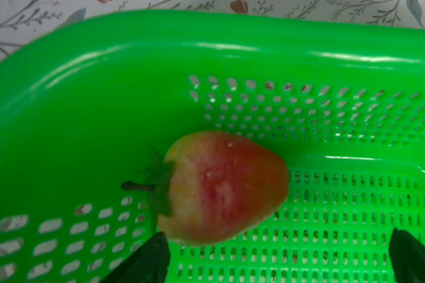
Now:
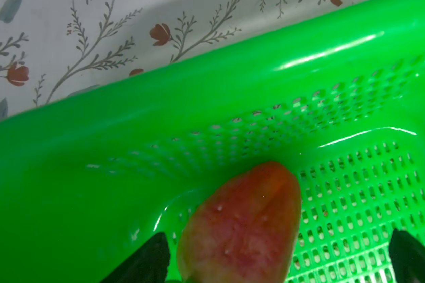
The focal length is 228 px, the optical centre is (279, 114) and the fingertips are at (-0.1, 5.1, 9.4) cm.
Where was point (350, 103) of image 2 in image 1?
[389, 121]
